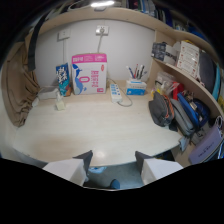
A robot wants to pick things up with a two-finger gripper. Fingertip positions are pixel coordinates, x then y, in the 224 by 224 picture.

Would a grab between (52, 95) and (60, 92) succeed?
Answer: No

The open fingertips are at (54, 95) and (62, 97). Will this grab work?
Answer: Yes

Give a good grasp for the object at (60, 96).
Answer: [[54, 97], [62, 94]]

